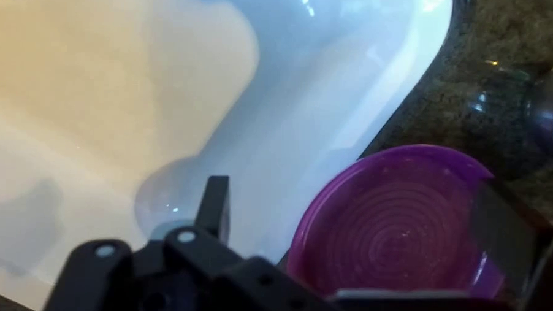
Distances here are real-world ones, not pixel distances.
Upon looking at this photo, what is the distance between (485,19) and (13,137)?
48.8cm

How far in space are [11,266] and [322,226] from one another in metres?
0.247

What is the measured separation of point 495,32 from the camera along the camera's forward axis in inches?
13.66

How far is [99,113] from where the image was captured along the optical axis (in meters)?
0.512

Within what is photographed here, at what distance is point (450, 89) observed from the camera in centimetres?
35.0

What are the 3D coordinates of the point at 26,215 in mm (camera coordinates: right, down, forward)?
(-268, 64, 476)

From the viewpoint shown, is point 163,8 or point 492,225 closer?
point 492,225

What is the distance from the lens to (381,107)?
37.0 centimetres

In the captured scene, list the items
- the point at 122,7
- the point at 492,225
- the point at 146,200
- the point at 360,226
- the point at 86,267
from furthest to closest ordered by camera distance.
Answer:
the point at 146,200, the point at 122,7, the point at 360,226, the point at 492,225, the point at 86,267

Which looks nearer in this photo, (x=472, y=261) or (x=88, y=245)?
(x=88, y=245)

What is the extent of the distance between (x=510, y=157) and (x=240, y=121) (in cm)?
29.1

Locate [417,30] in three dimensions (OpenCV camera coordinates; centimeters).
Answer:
(11.3, -10.1, 36.4)

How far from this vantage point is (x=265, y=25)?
0.517m

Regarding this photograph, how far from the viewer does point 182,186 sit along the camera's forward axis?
549 millimetres

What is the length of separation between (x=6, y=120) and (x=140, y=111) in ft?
0.479

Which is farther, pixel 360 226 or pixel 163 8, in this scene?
pixel 163 8

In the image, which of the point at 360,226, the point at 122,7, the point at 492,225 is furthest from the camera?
the point at 122,7

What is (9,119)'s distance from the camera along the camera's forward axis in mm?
496

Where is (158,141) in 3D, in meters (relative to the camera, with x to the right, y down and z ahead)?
(-0.141, -0.017, 0.533)

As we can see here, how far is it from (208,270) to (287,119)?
41.5 cm

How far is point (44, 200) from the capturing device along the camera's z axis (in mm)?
498

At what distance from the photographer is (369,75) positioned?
0.391m

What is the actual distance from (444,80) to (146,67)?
32.2cm
